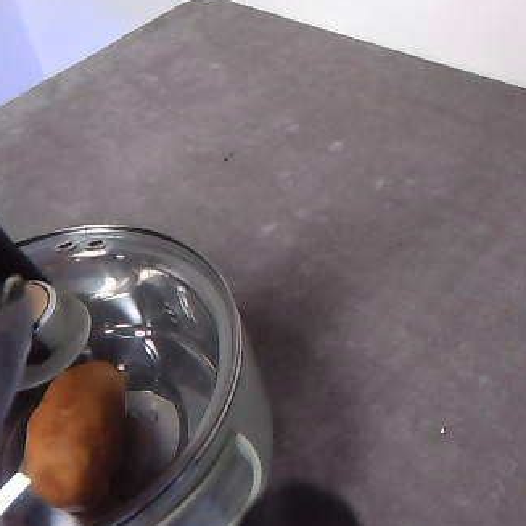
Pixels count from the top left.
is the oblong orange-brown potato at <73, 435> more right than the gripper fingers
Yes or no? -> no
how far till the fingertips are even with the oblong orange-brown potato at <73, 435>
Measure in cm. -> 23.6 cm
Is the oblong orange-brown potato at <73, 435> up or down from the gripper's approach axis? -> down
